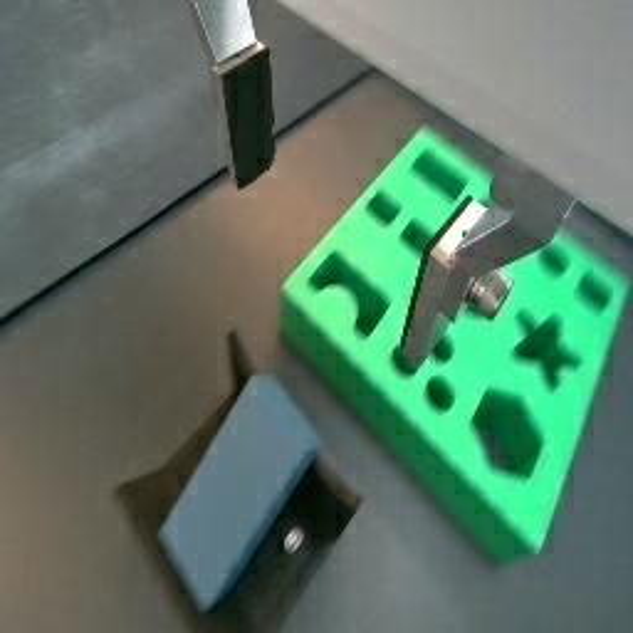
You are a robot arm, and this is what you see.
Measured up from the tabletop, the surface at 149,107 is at 2.2 inches.
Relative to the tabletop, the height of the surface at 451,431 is 1.9 inches.
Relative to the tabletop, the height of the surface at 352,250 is 1.9 inches.
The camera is 12.0 inches above the tabletop.
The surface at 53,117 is 2.8 inches above the tabletop.
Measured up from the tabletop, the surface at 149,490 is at 0.8 inches.
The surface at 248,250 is 0.0 inches above the tabletop.
